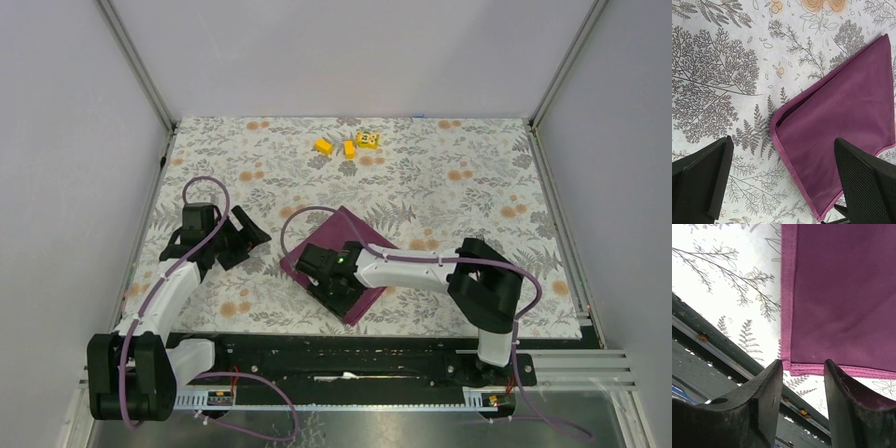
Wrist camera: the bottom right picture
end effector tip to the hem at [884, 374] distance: 83 millimetres
